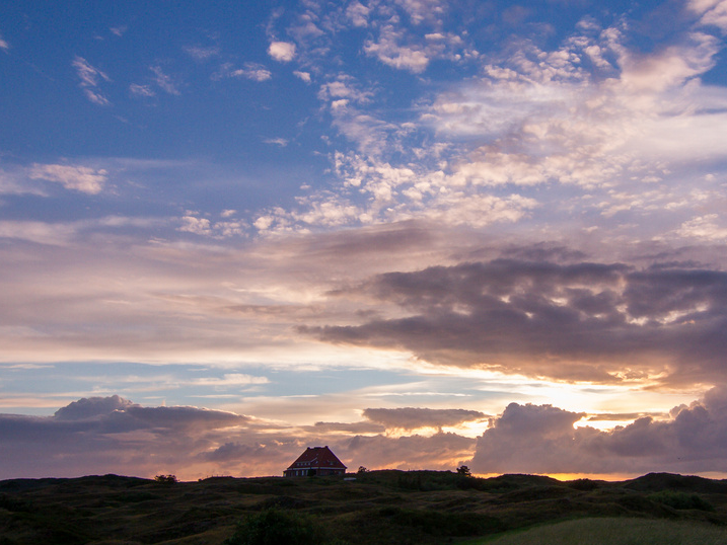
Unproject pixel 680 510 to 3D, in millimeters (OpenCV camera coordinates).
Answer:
(28610, 21725, 62778)

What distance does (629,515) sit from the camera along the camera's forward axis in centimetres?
5588

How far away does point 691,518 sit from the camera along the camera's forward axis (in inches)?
2196

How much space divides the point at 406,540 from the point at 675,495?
3701 centimetres

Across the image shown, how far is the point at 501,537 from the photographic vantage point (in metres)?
48.2

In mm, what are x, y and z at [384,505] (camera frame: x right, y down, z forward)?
(2106, 19985, 61734)

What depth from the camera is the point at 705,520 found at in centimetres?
5585

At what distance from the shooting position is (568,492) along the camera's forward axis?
75.3m

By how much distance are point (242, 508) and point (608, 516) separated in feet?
112

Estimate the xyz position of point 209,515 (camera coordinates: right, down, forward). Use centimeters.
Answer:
(-1292, 2166, 6622)

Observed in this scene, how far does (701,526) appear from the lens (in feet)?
133

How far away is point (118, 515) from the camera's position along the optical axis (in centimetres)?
7856

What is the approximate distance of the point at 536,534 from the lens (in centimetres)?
4083

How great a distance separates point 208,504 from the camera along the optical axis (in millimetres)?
74929
